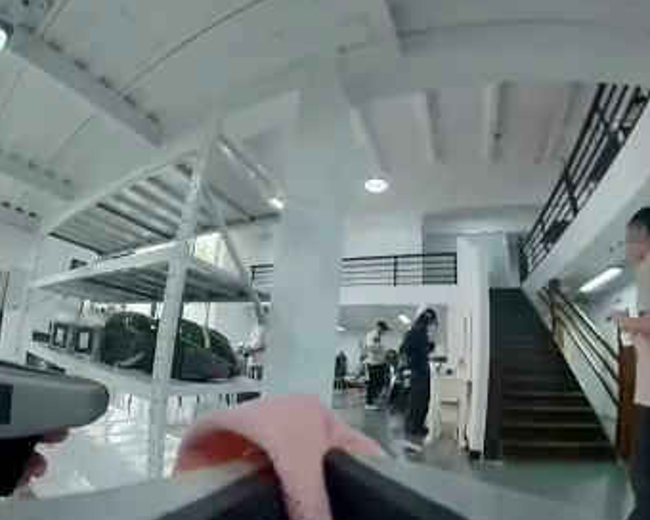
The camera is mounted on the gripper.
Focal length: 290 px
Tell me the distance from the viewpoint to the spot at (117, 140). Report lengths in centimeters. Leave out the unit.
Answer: 234
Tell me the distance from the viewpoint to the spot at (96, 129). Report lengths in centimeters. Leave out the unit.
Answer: 217
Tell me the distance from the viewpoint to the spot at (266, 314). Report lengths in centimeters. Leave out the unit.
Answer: 118
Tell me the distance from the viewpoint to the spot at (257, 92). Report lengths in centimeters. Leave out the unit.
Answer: 180
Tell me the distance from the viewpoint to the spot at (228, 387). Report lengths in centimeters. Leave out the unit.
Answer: 98
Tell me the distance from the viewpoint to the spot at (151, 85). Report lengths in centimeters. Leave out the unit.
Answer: 184
